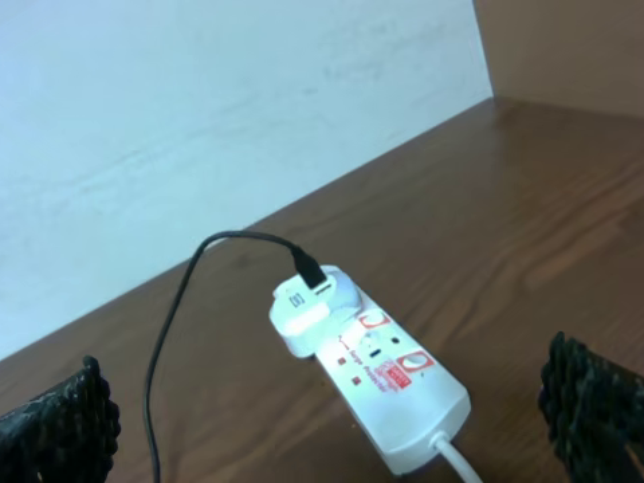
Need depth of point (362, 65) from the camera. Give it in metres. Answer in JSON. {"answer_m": 0.595}
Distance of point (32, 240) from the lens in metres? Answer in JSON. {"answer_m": 0.513}
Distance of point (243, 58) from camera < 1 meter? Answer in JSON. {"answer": true}
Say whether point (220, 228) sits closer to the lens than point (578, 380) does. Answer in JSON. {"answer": false}
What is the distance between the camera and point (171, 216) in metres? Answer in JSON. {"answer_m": 0.568}
